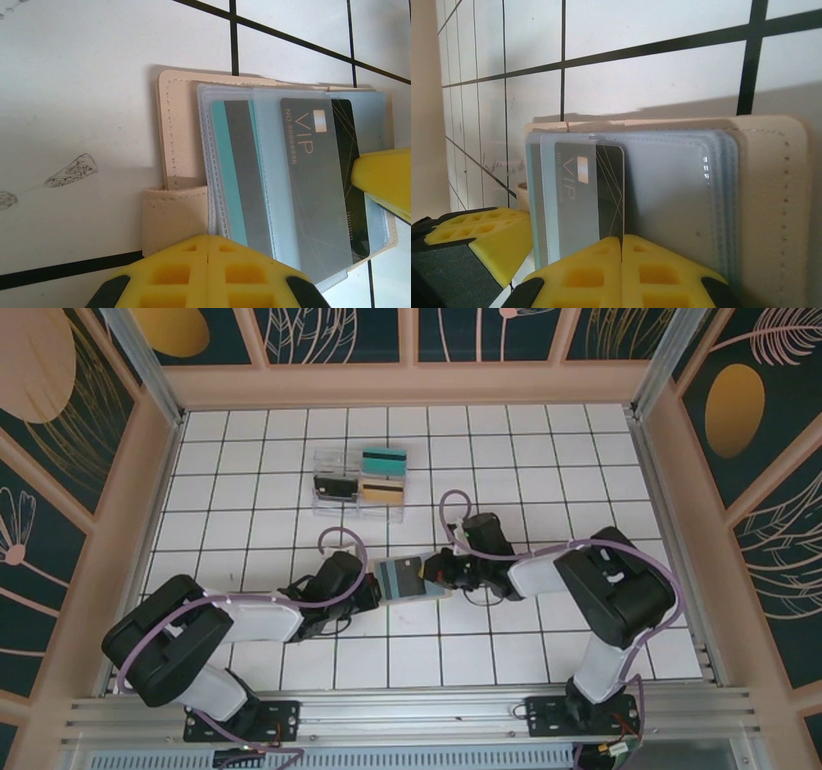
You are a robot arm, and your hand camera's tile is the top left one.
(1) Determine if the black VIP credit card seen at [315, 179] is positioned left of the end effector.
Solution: no
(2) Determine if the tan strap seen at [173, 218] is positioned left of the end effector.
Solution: yes
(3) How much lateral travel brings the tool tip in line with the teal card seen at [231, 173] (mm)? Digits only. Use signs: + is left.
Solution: -9
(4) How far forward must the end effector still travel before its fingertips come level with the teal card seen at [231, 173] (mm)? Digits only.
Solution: 14
